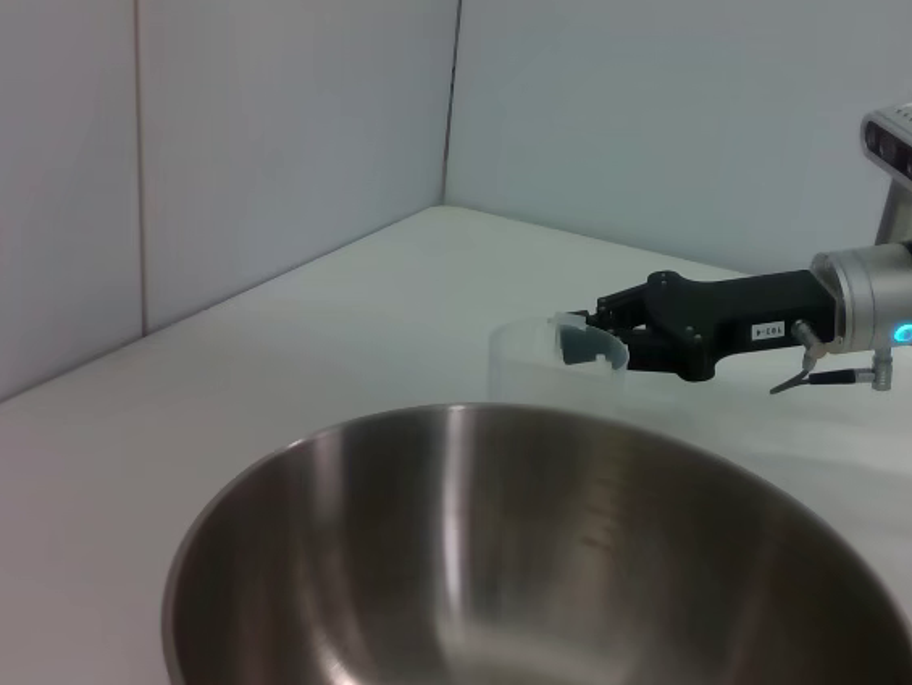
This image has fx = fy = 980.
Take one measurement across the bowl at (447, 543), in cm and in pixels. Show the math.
Real size ≈ 21.4 cm
Opposite edges: (181, 545), (846, 545)
Size in the image = 846 - 181 = 665 px
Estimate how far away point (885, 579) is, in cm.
46.6
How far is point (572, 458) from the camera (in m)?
0.400
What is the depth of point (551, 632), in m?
0.390
